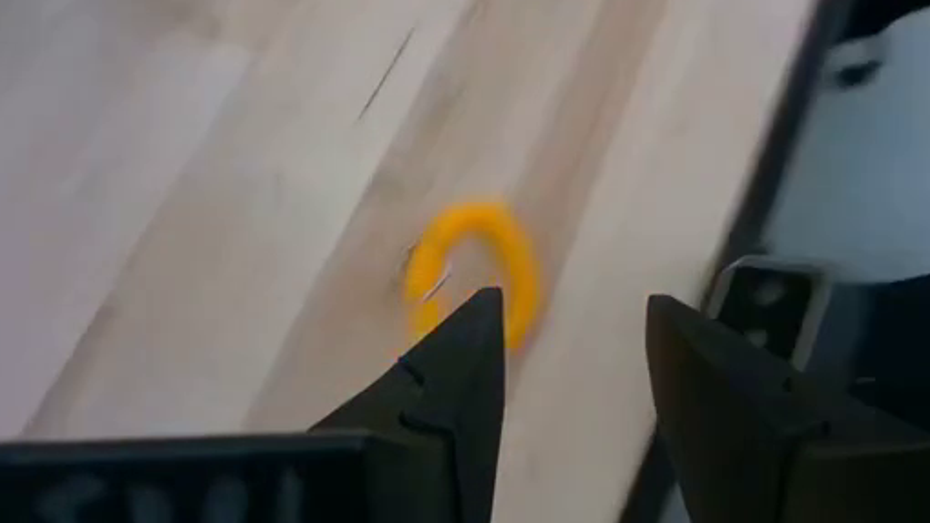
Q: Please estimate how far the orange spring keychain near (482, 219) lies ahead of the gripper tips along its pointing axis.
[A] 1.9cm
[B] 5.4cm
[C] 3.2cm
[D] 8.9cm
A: D
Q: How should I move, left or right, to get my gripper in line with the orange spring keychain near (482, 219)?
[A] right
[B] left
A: B
